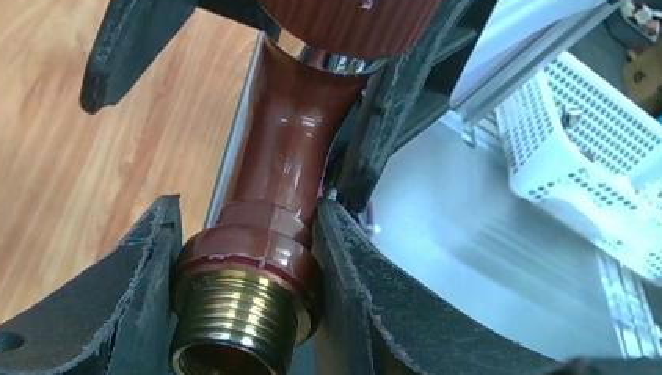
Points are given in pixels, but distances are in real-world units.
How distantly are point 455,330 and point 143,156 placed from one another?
477mm

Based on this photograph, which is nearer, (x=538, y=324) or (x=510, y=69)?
(x=538, y=324)

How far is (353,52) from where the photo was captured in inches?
5.15

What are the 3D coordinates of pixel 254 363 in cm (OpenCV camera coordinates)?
(-0.8, 1.9, 7.3)

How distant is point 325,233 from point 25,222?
36.9cm

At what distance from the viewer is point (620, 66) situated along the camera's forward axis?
4472 millimetres

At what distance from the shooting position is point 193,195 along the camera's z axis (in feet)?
1.781

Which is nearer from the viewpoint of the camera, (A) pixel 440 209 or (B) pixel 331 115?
(B) pixel 331 115

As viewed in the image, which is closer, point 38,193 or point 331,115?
point 331,115

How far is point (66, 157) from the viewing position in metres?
0.486

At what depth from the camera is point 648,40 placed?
4.762 meters

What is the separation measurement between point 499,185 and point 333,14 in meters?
0.758

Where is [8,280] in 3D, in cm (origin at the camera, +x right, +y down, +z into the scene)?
(-20.2, 5.8, 40.9)

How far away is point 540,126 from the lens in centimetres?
81.5

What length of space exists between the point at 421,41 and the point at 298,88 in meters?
0.030

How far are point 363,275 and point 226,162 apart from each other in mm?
489

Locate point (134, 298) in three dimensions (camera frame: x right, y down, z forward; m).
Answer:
(-0.027, 0.015, 0.092)

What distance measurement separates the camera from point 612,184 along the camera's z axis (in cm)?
79.4

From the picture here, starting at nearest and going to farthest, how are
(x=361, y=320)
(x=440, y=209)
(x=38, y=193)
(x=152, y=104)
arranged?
(x=361, y=320) < (x=38, y=193) < (x=152, y=104) < (x=440, y=209)

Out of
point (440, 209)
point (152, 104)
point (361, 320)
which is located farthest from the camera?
point (440, 209)

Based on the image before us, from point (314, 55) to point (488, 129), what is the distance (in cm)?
81.2

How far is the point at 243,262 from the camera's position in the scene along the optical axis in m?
0.106

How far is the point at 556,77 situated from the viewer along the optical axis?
958 mm
